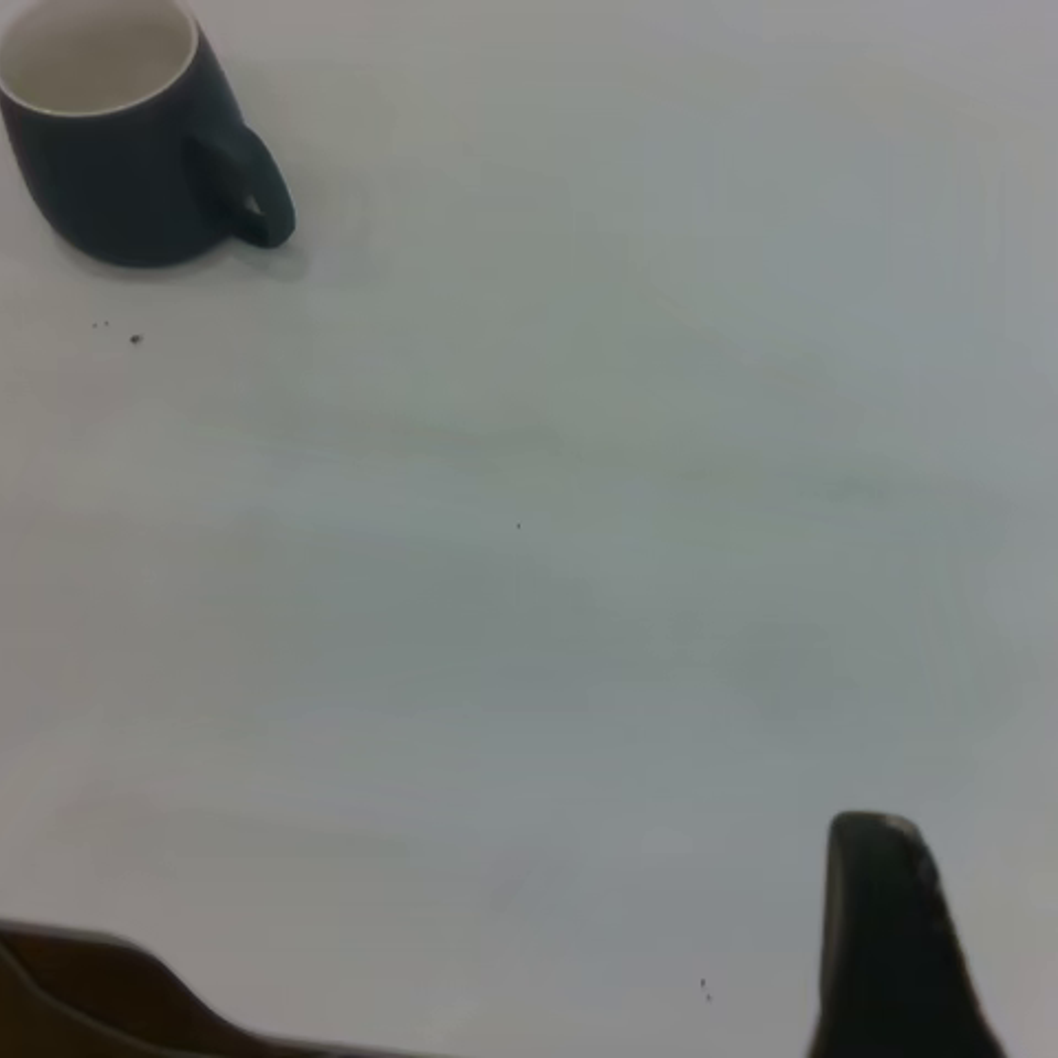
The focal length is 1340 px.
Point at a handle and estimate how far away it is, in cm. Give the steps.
Position in the image: (252, 186)
Edge pixels: (226, 129), (275, 245)
Span in pixels = √((275 − 226)² + (245 − 129)²) = 126 px
Actual span ≈ 5.5 cm
Distance = focal length × actual span / span in pixels = 1340 × 5.5 / 126 = 58.5 cm
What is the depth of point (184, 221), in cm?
56.4
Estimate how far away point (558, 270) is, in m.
0.59
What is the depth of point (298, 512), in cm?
52.9
